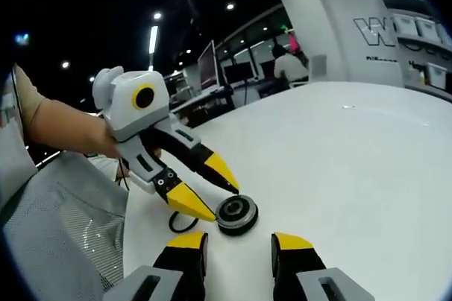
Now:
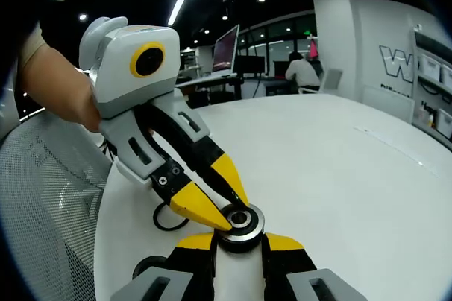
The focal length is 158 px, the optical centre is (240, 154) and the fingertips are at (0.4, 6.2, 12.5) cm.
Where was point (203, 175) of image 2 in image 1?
[201, 173]
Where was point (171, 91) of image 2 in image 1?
[167, 116]
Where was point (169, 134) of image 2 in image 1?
[172, 148]
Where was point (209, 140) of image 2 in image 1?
[201, 145]
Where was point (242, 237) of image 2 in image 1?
[236, 222]
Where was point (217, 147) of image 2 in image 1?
[207, 149]
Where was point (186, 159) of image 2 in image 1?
[187, 164]
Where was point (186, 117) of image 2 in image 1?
[181, 132]
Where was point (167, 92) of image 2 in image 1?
[164, 118]
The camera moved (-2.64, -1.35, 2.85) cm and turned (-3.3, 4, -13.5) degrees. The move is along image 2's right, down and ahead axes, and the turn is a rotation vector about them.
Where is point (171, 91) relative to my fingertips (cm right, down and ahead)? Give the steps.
In image 1: (167, 116)
Lens distortion: too large to triangulate
Estimated depth ≈ 13.4 cm
Right of the camera ≈ -6.6 cm
Down from the camera ≈ -6.2 cm
Offset = (right, down, depth) - fingertips = (-6.6, -6.2, 13.4) - (0.4, 6.2, 12.5) = (-7.0, -12.4, 0.9) cm
Between the fingers? no
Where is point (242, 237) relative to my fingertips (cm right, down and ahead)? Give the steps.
In image 1: (236, 222)
Lens distortion: too large to triangulate
Estimated depth ≈ 10.6 cm
Right of the camera ≈ 0.2 cm
Down from the camera ≈ 6.2 cm
Offset = (right, down, depth) - fingertips = (0.2, 6.2, 10.6) - (0.4, 6.2, 12.5) = (-0.2, 0.0, -1.9) cm
Between the fingers? yes
